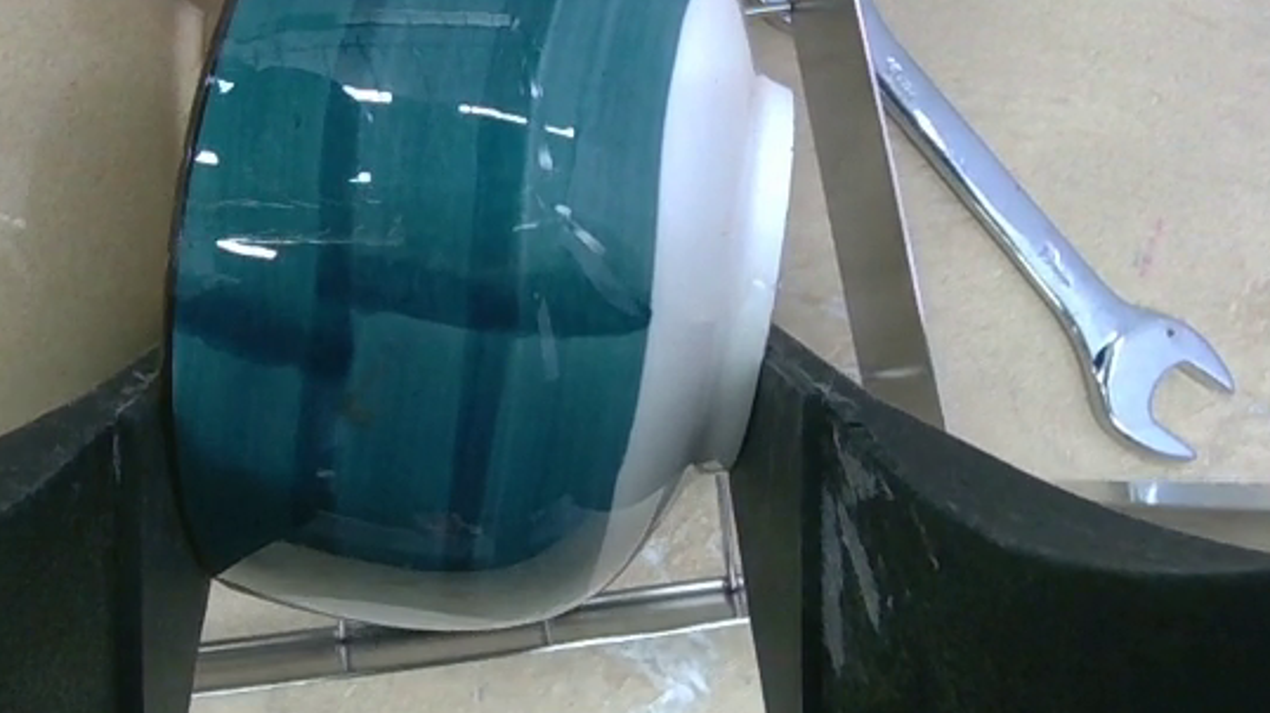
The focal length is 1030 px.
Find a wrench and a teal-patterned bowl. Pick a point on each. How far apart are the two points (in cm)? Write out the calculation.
Wrench: pixel (1134, 343), depth ~ 26.0 cm
Teal-patterned bowl: pixel (487, 208), depth ~ 9.9 cm
Gap in the image plane ~ 16.8 cm
Depth gap = 26.0 - 9.9 = 16.1 cm
Straight-line distance = sqrt(gap in the image plane**2 + depth gap**2) = sqrt(16.8**2 + 16.1**2) = 23.3 cm
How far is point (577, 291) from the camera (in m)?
0.100
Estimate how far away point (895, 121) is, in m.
0.276
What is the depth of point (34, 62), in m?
0.129
